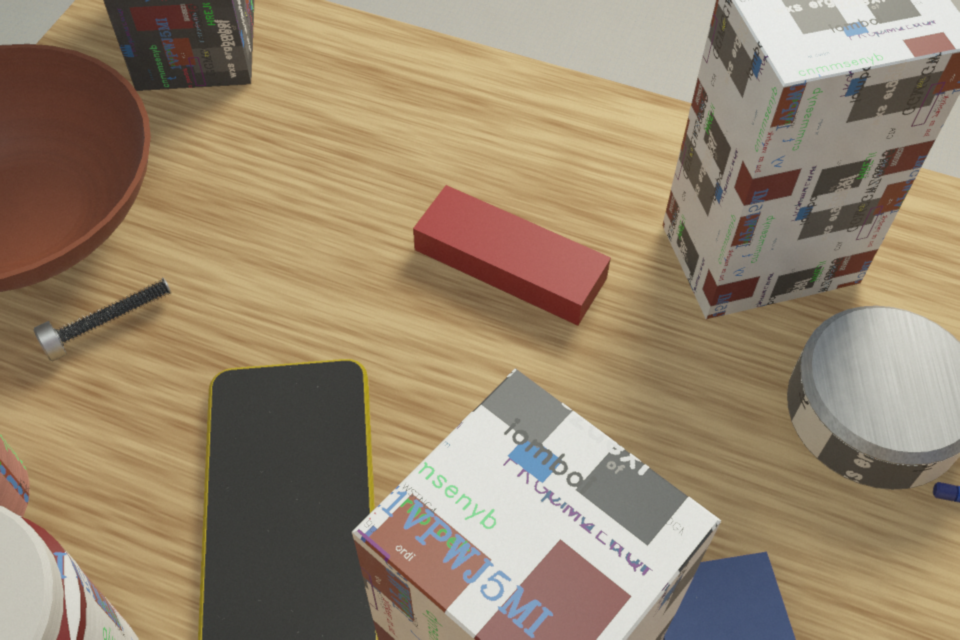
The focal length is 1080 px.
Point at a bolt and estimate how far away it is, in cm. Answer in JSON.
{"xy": [94, 320], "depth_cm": 53.8}
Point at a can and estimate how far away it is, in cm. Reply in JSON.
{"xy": [879, 397], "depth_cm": 49.2}
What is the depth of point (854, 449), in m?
0.48
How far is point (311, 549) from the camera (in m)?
0.48
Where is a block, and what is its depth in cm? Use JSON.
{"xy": [511, 254], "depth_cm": 55.5}
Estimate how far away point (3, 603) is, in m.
0.35
